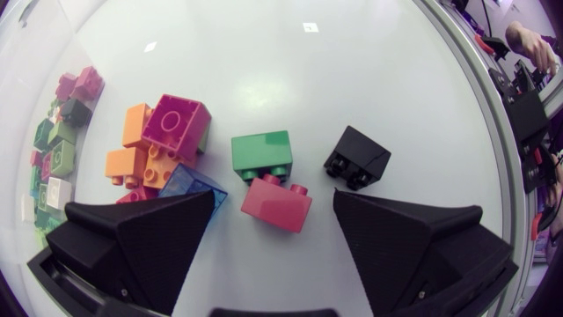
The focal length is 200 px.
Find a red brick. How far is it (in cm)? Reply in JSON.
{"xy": [277, 204], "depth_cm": 9.4}
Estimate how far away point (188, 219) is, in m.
0.07
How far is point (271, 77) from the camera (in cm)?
16.3
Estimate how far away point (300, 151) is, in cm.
13.8
